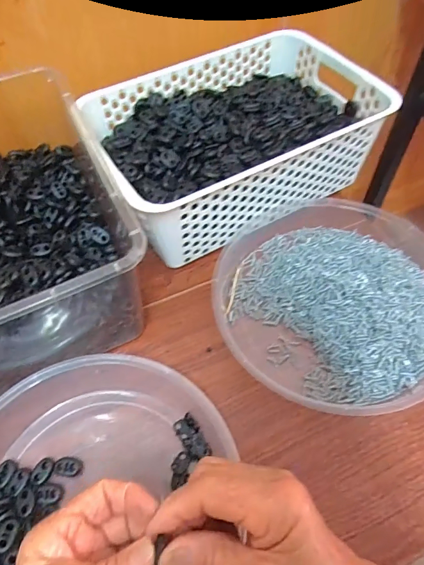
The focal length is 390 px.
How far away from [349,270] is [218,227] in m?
0.140

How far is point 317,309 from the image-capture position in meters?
0.380

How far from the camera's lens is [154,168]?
1.365ft

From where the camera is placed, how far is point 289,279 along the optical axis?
40.2cm

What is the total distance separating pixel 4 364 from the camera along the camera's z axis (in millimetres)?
305

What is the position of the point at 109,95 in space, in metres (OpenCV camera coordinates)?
(-0.117, -0.213, 0.439)

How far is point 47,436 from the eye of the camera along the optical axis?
0.341 m

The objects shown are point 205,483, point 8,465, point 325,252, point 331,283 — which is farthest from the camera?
point 325,252

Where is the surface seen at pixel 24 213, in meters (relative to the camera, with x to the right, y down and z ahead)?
(-0.203, -0.075, 0.419)

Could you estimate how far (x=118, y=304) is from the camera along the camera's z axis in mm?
358

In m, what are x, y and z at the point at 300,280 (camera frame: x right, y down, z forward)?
(0.091, -0.002, 0.395)

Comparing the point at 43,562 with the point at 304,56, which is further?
the point at 304,56

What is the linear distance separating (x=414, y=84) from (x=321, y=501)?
0.655 meters

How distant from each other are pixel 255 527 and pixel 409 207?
1105mm

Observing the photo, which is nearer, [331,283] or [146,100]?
[331,283]

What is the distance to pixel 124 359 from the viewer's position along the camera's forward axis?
0.341m

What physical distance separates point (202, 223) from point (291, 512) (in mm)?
263

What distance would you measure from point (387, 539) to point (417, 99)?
64.9 cm

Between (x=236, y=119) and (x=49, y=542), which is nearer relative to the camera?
(x=49, y=542)

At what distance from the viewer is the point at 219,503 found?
0.634 feet

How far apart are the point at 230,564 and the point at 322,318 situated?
0.767ft

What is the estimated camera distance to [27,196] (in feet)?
1.375

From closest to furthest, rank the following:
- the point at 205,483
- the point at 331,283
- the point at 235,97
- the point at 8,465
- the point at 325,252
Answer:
the point at 205,483 → the point at 8,465 → the point at 331,283 → the point at 325,252 → the point at 235,97
